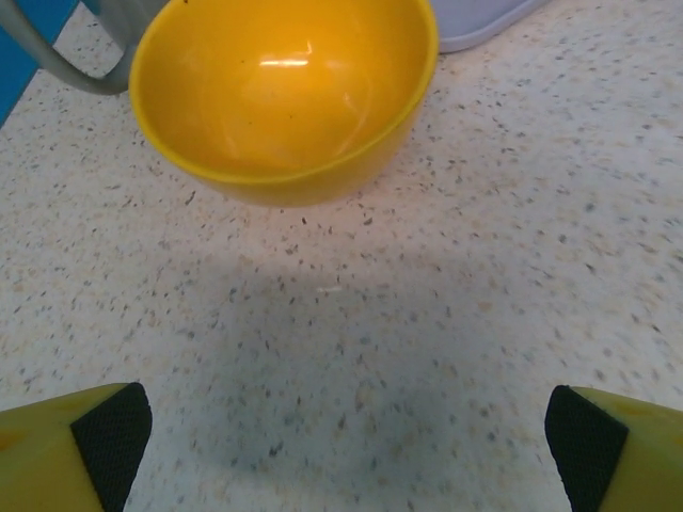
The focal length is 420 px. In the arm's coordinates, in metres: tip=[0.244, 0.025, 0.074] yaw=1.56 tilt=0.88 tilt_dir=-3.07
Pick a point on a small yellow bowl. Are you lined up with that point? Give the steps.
Small yellow bowl: pixel (283, 96)
Where the gripper would land if lowered straight down: (365, 417)
Gap right in the picture ≈ -0.036 m
Gap up in the picture ≈ 0.140 m
Picture right, in the arm's axes = (cos(yaw), sin(yaw)) = (cos(1.56), sin(1.56)) = (0.011, 1.000)
Picture up, in the arm's axes = (-sin(yaw), cos(yaw)) = (-1.000, 0.011)
Move = gap right * picture right + gap up * picture up = -0.036 * (0.011, 1.000) + 0.140 * (-1.000, 0.011) = (-0.140, -0.034) m
Goal = tip + move = (0.244, 0.025) + (-0.140, -0.034) = (0.104, -0.009) m
Length of the move = sqrt((-0.140)^2 + (-0.034)^2) = 0.144 m
Lined up (within 0.02 m)? 0.144 >= 0.02, so no
